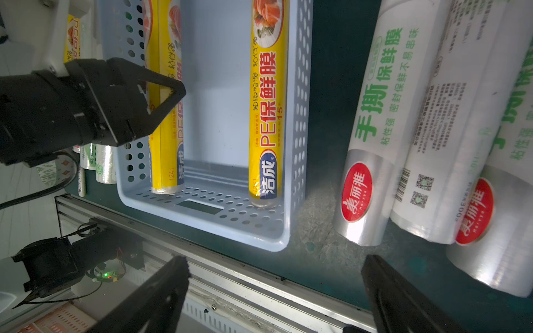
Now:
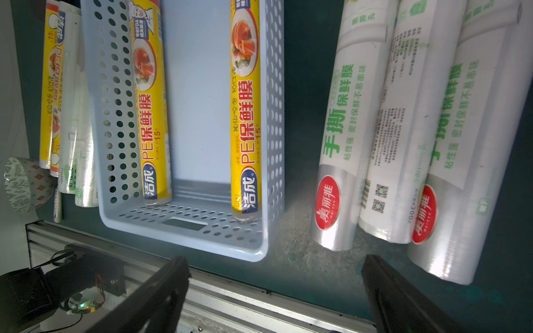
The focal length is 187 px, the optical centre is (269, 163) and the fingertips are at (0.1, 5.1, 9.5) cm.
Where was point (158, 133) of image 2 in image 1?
[173, 111]
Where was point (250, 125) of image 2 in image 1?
[271, 104]
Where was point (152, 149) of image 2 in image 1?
[168, 129]
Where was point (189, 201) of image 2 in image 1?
[205, 183]
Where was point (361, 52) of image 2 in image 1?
[413, 12]
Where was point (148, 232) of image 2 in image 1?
[164, 212]
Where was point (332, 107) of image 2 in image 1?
[370, 82]
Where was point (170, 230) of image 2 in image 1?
[185, 212]
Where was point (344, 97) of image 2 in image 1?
[387, 69]
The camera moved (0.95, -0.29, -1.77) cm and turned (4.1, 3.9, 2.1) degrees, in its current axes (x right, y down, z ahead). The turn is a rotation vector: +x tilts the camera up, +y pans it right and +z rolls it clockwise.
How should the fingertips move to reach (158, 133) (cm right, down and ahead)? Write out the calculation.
Same point in image 1: (173, 111)
Lens distortion: small
Without the rotation = (173, 111) rotated by (-4.1, -3.9, -2.1) degrees = (156, 127)
Disparity in y = 127 - 133 = -6 px, too small to triangulate
Estimated depth ≈ 27.8 cm
Right of the camera ≈ -16.6 cm
Down from the camera ≈ -4.2 cm
Offset = (right, down, depth) - fingertips = (-16.6, -4.2, 27.8) - (0.1, 5.1, 9.5) = (-16.7, -9.3, 18.3) cm
Would closing now pinch that exact spot? no
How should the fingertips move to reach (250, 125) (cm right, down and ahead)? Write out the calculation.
Same point in image 1: (271, 104)
Lens distortion: small
Without the rotation = (271, 104) rotated by (-4.1, -3.9, -2.1) degrees = (256, 119)
Disparity in x = 256 - 250 = 6 px, too small to triangulate
Estimated depth ≈ 21.8 cm
Right of the camera ≈ -2.3 cm
Down from the camera ≈ -4.1 cm
Offset = (right, down, depth) - fingertips = (-2.3, -4.1, 21.8) - (0.1, 5.1, 9.5) = (-2.4, -9.2, 12.3) cm
Would closing now pinch that exact spot? no
